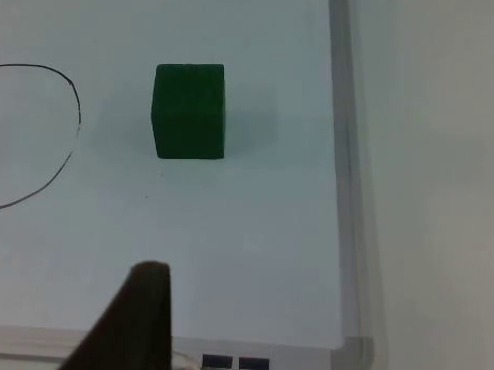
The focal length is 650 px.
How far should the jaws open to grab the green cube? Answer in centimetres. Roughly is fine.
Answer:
~5 cm.
